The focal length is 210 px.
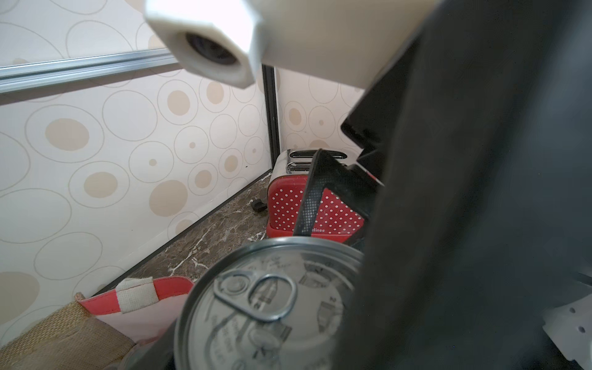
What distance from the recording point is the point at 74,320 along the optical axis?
0.765 ft

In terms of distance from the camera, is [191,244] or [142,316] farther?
[191,244]

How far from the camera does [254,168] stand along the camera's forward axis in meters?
0.849

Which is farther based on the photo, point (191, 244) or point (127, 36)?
point (191, 244)

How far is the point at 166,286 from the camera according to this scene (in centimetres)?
25.2

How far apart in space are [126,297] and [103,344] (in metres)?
0.096

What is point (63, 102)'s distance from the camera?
14.96 inches

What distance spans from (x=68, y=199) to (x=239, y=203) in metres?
0.403

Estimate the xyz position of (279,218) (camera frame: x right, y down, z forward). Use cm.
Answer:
(-3.6, 8.2, 53.7)

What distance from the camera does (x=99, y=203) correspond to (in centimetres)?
47.1

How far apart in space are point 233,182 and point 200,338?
74.9 cm

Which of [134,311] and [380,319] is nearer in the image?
[380,319]

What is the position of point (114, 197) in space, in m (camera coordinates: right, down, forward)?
(-0.425, 0.027, 0.491)

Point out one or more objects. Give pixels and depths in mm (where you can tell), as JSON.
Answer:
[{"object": "red polka-dot toaster", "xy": [286, 205], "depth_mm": 510}, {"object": "silver pull-tab lid", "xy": [265, 310]}]

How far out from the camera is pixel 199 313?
0.066 metres

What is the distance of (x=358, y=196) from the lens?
123 mm

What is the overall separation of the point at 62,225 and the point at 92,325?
31.2 centimetres

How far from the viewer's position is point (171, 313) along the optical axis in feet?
0.896
